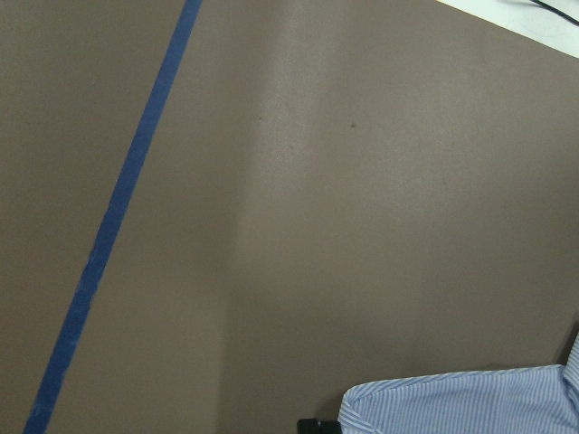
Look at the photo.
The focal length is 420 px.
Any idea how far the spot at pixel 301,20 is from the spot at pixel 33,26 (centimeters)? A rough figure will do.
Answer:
16cm.
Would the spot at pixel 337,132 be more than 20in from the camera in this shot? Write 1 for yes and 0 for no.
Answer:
0
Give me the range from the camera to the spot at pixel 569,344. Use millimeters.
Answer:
276mm.
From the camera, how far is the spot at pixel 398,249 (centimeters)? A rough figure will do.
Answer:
26cm.
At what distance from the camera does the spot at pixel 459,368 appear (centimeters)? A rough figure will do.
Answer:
26cm.
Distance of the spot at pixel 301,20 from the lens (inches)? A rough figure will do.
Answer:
11in.
